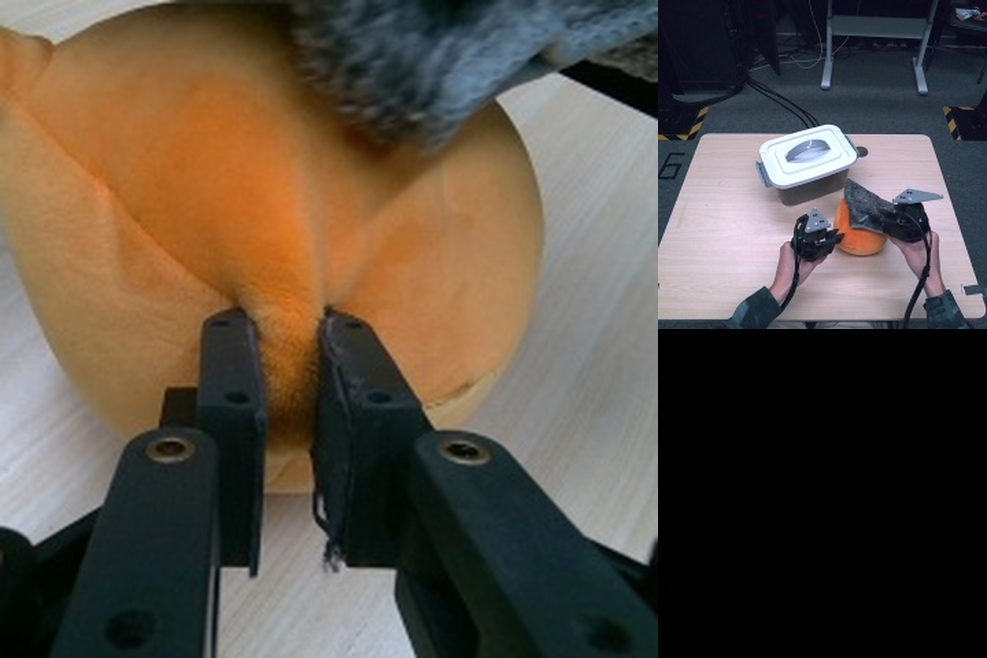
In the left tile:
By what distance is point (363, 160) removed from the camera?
10.8 cm

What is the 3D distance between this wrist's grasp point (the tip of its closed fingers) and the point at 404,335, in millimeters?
26

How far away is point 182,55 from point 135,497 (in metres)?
0.10

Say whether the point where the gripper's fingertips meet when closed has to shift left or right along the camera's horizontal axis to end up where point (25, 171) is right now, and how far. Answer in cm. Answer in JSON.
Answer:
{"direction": "left", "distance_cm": 4.7}

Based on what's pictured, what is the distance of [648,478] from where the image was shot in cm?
21.3

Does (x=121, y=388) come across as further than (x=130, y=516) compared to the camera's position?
Yes

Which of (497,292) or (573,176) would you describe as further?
(573,176)

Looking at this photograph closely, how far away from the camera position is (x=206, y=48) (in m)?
0.11

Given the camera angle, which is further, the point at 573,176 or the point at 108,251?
the point at 573,176

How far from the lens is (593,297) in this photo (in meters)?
0.26

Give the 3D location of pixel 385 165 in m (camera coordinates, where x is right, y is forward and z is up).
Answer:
(0.010, 0.111, 0.030)

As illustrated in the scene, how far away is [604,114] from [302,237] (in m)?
0.32

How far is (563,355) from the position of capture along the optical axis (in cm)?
23.8

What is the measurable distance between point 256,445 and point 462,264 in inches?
2.58

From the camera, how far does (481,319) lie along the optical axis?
13.2 centimetres

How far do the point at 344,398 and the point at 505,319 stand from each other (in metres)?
0.07

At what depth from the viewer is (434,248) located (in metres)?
0.12

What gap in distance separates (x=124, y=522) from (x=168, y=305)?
5.6cm

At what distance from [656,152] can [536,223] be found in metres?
0.24

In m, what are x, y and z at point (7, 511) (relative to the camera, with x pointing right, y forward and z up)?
(-0.088, 0.151, -0.050)

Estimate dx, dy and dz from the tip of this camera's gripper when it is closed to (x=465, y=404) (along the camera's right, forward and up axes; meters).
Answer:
(0.040, 0.032, -0.010)

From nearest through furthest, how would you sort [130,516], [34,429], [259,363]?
[130,516] < [259,363] < [34,429]

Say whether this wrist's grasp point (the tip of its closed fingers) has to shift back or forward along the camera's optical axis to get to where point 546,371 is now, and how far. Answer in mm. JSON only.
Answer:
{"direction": "forward", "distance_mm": 117}

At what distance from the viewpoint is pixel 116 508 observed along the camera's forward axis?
5.8 centimetres

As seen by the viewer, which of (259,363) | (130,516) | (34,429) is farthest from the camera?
(34,429)

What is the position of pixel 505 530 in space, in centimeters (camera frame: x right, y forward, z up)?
(1.7, 6.1, -2.0)

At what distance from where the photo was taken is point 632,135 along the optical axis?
1.148 feet
